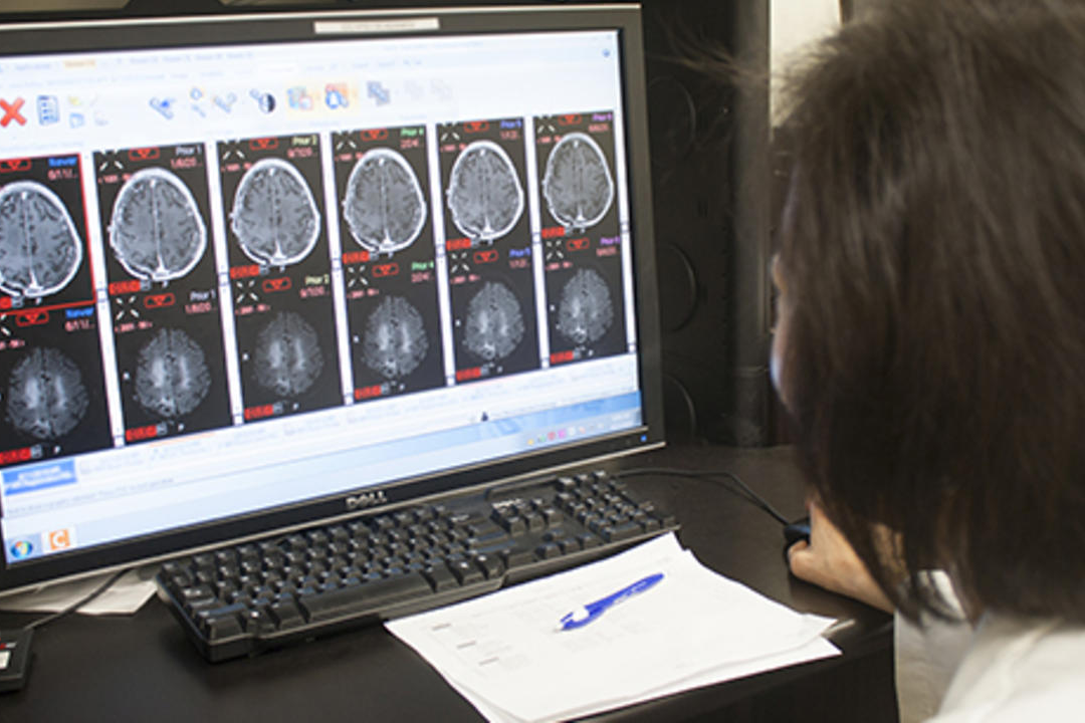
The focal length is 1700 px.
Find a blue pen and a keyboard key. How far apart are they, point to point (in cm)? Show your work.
Blue pen: pixel (608, 603), depth ≈ 120.6 cm
Keyboard key: pixel (364, 595), depth ≈ 118.3 cm
Offset across the image ≈ 17.1 cm
Depth offset = 120.6 − 118.3 = 2.3 cm
Distance = √(offset across the image² + depth offset²) = √(17.1² + 2.3²) = 17.3 cm
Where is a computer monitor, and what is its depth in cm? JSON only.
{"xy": [282, 270], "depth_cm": 127.0}
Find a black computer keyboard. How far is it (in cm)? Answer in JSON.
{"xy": [400, 560], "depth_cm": 122.8}
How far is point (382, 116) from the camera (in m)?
1.31
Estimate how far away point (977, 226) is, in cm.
85.2
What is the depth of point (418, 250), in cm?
132.7
